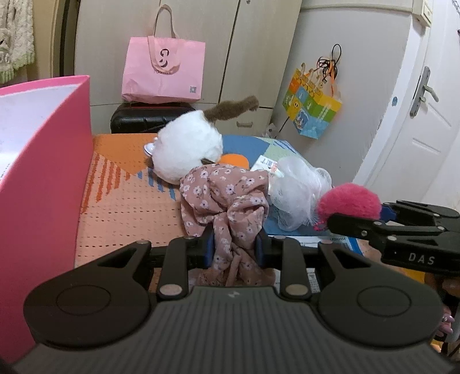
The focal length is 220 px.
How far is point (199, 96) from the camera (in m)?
0.791
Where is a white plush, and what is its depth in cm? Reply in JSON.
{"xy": [189, 139], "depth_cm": 21.0}
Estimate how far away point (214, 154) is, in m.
0.224
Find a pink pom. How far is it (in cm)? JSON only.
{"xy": [348, 199], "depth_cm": 17.8}
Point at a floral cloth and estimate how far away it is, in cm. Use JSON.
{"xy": [222, 195], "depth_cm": 14.3}
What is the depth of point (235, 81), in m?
0.987
